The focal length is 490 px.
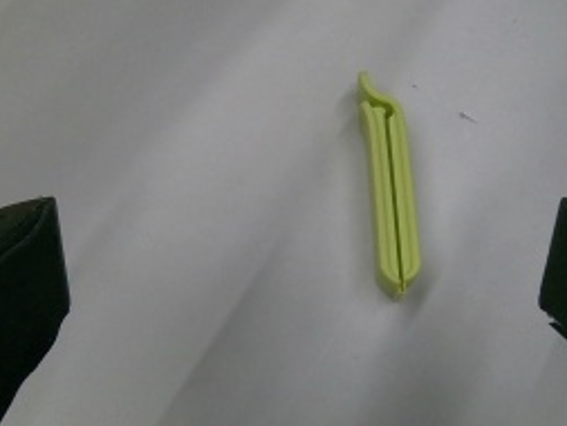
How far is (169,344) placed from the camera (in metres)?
0.131

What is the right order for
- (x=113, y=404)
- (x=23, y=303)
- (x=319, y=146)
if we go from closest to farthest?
(x=23, y=303)
(x=113, y=404)
(x=319, y=146)

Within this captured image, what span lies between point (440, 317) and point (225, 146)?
8.1 centimetres

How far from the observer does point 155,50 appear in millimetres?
172

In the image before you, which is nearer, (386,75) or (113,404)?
(113,404)

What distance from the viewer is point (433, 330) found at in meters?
0.128

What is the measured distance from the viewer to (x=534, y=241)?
13.6 cm

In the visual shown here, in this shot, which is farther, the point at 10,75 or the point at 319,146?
the point at 10,75

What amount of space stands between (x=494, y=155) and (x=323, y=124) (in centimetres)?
5.2

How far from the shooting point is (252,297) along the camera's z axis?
5.31 inches

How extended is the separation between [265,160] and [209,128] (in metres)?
0.022

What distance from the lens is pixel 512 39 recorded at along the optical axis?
0.535ft

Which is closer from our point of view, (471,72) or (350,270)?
(350,270)

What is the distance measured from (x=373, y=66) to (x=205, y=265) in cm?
8.6

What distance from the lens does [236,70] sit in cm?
16.6

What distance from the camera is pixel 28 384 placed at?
12.9 cm

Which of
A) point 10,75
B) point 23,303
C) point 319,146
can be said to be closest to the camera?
point 23,303

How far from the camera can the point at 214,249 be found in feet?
0.462

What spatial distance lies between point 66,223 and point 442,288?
0.368 ft

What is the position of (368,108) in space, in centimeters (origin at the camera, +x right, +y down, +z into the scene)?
(2.5, -3.1, 14.3)

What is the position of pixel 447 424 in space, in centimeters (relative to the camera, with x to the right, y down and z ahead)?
(4.0, 5.2, 11.9)

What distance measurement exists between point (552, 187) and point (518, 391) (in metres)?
0.059

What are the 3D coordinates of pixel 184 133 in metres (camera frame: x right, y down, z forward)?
(-0.032, -0.026, 0.157)
